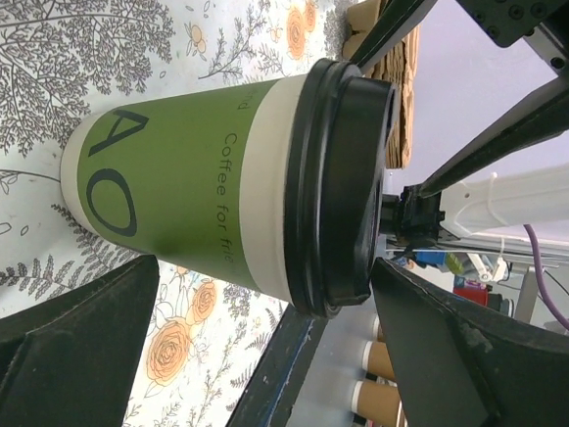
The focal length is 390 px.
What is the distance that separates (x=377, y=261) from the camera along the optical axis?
0.143 metres

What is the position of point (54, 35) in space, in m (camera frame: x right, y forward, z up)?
(-0.092, 0.149, 0.071)

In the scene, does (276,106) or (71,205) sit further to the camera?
(71,205)

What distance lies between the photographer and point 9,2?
0.133m

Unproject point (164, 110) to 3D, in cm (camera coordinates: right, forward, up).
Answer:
(-4.4, 13.8, 3.8)

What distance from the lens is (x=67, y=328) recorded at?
0.261ft

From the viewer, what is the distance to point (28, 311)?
0.283ft

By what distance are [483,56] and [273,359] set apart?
0.622 m

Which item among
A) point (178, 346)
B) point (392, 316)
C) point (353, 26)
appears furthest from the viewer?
point (353, 26)

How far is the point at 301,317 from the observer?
44.3 centimetres

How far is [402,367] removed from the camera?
0.117 meters

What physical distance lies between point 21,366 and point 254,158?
2.78 inches

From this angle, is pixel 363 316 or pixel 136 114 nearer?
pixel 136 114

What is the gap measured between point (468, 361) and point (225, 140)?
83 millimetres

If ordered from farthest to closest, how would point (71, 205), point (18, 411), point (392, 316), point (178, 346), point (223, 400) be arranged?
point (223, 400) → point (178, 346) → point (71, 205) → point (392, 316) → point (18, 411)

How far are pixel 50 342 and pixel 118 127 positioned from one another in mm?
92

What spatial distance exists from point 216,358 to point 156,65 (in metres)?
0.205

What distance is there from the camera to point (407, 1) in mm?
146

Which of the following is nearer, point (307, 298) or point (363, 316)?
point (307, 298)

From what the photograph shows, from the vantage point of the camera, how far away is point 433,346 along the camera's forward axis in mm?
95

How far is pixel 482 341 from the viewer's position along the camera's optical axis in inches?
2.94

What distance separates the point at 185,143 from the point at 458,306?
3.59 inches

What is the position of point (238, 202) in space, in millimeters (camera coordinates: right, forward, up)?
(-13, 109, 3)
